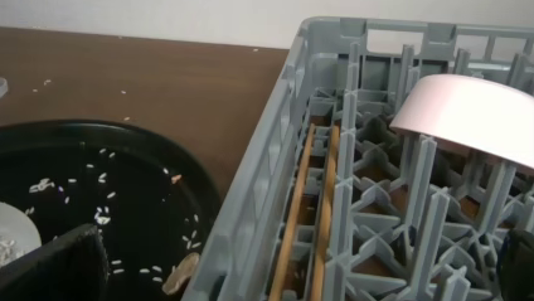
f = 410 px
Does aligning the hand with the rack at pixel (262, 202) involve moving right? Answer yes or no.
No.
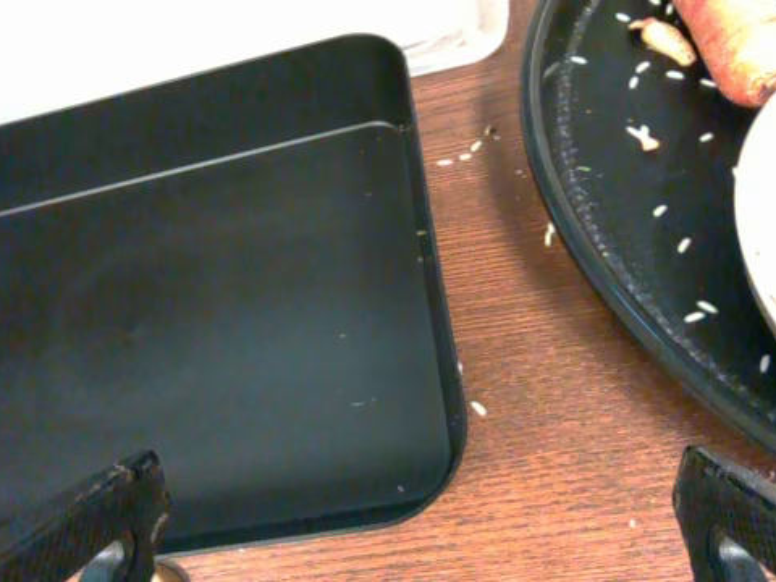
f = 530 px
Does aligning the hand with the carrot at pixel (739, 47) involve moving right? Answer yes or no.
Yes.
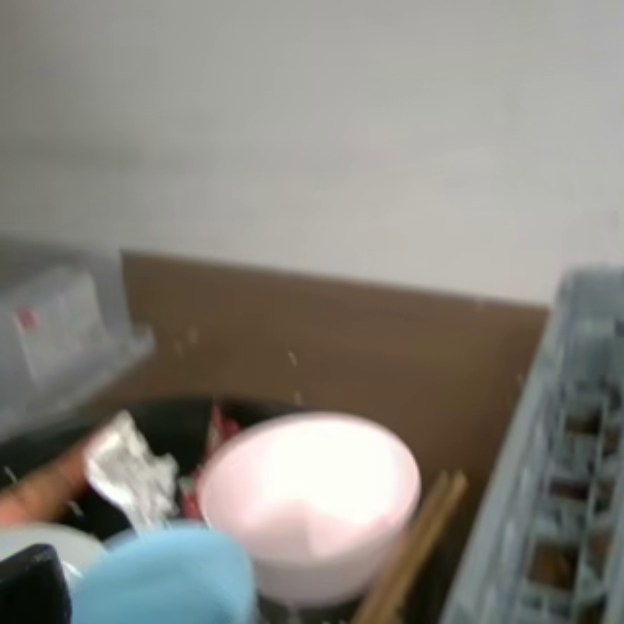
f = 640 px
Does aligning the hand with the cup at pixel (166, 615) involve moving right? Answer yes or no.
No.
